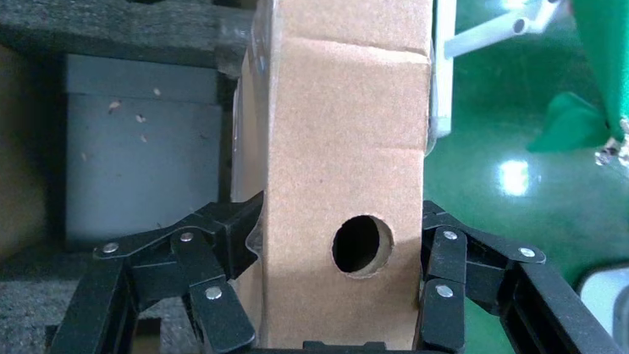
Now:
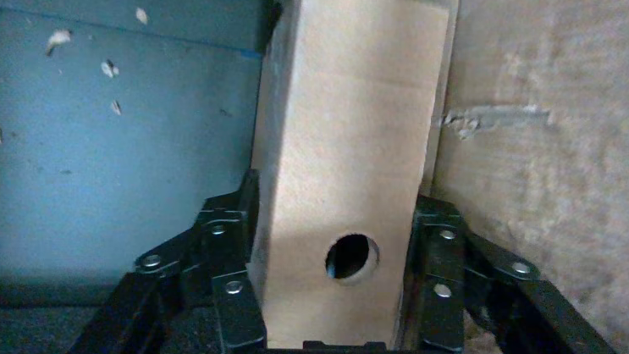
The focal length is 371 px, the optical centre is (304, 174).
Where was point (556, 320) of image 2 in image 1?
on the gripper
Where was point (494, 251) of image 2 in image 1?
on the gripper
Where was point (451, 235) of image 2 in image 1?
on the gripper
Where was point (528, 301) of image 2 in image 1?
on the gripper
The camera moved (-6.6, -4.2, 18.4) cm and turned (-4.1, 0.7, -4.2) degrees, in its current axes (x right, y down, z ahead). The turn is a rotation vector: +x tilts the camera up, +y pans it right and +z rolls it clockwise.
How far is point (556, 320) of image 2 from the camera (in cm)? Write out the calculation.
Same point in image 1: it moves with the camera, so can't triangulate
Estimated depth ~ 8.4 cm
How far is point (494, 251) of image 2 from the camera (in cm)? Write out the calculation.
Same point in image 1: it moves with the camera, so can't triangulate
Estimated depth ~ 10.9 cm
